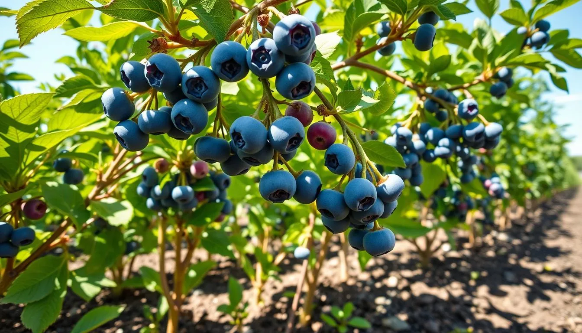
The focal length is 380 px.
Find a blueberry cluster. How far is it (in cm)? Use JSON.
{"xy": [443, 143], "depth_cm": 26.4}
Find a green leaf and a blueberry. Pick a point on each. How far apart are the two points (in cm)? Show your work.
Green leaf: pixel (103, 31), depth: about 17.0 cm
Blueberry: pixel (294, 35), depth: about 12.8 cm
Offset in the image plane: about 8.7 cm
Depth offset = 17.0 - 12.8 = 4.2 cm
Total distance = sqrt(offset in the image plane^2 + depth offset^2) = sqrt(8.7^2 + 4.2^2) = 9.7 cm
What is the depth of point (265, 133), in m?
0.135
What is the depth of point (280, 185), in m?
0.142
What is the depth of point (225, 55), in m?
0.131
